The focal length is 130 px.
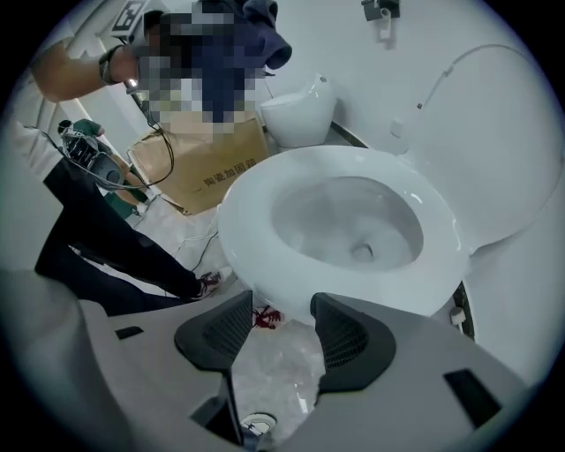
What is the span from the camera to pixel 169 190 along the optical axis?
693 mm

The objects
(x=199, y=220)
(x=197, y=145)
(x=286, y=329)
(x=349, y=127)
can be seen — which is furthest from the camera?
(x=349, y=127)

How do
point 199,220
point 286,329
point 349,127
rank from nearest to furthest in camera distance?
point 286,329
point 199,220
point 349,127

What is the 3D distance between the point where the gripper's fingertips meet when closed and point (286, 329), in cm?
49.5

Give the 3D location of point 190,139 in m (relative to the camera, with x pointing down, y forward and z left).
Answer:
(-0.468, 0.543, 0.498)

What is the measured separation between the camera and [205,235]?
793 mm

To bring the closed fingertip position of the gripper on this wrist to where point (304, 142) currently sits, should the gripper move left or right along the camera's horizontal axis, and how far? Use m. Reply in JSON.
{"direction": "right", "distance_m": 0.189}

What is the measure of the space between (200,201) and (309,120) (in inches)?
41.03

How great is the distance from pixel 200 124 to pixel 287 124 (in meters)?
0.694

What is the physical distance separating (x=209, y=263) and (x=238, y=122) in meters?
0.771

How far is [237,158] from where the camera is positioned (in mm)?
686

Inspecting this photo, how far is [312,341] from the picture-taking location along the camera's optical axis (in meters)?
0.424

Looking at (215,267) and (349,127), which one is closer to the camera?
(215,267)

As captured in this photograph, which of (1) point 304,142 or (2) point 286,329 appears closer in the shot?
(2) point 286,329

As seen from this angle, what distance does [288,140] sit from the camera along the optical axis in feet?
3.566

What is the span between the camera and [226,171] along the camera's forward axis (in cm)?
73.1

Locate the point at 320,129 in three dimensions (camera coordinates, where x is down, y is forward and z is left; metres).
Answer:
(-0.844, 0.965, -0.303)

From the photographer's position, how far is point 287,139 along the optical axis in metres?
1.070

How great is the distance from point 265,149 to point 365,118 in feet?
2.649

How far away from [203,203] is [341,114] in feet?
4.747

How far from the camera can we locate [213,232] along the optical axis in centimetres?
78.8

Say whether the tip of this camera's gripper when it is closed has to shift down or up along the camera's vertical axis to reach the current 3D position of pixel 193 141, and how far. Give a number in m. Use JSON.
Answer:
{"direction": "up", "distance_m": 0.510}

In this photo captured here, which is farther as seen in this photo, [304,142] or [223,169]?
[304,142]

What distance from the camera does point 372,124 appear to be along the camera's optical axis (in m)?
0.708

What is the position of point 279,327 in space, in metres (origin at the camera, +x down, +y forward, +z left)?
(0.399, 0.462, 0.020)

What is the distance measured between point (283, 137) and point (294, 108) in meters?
0.279

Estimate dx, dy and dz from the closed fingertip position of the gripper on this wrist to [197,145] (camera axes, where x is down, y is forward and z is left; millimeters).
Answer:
(-489, 454, 449)
